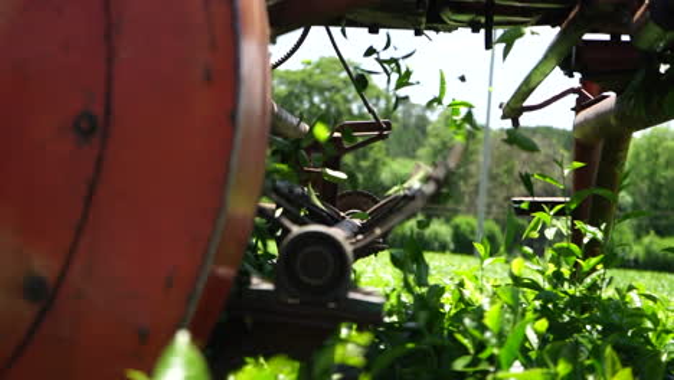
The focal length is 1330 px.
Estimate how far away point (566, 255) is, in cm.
225.6
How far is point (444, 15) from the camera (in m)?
2.225
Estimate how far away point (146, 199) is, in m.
1.942
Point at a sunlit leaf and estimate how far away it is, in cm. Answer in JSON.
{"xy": [511, 344], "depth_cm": 200.9}
